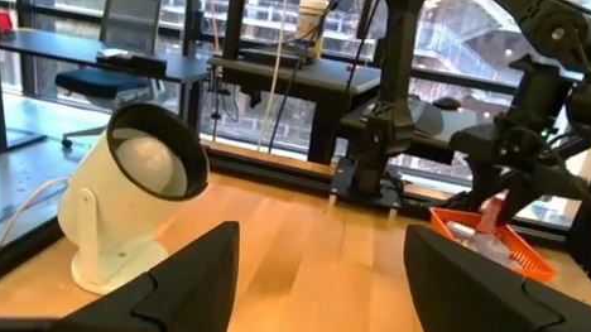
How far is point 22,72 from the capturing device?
11.360ft

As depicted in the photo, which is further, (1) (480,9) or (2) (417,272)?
(1) (480,9)

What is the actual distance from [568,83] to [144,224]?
51.9cm

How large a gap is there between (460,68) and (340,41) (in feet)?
3.50

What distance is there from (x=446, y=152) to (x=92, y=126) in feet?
9.91

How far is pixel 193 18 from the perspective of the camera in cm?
331.7

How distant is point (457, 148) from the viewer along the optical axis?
58.7 centimetres

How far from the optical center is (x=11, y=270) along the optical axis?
42.1 cm

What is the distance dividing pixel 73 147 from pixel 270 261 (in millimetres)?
2874

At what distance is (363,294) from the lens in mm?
492

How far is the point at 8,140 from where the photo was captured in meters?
2.76

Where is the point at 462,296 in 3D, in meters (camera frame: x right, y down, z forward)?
(0.032, 0.025, 0.078)

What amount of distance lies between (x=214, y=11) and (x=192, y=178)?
3.10m

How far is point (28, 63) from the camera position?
343.3 centimetres

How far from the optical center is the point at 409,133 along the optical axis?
689mm

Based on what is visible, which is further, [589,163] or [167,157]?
[589,163]

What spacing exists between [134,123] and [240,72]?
0.80 metres

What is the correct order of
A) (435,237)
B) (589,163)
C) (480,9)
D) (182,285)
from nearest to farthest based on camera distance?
(182,285) < (435,237) < (589,163) < (480,9)

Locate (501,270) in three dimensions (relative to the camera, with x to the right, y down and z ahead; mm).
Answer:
(39, 20, 78)

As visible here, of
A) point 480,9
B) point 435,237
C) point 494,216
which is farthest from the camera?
point 480,9

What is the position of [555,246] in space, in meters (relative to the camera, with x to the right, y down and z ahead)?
(0.439, 0.137, 0.700)

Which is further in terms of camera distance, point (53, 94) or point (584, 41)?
point (53, 94)

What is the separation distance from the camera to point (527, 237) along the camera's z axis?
706 millimetres
